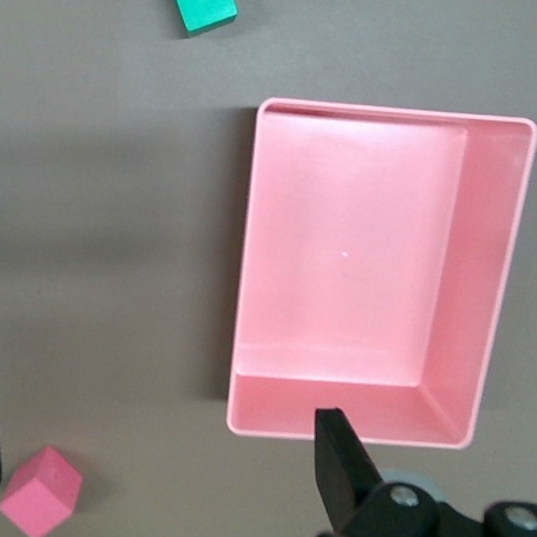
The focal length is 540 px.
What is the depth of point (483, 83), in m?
0.540
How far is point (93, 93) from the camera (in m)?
0.546
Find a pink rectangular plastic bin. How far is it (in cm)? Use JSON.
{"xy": [385, 209], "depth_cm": 57.0}
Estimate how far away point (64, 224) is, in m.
0.578
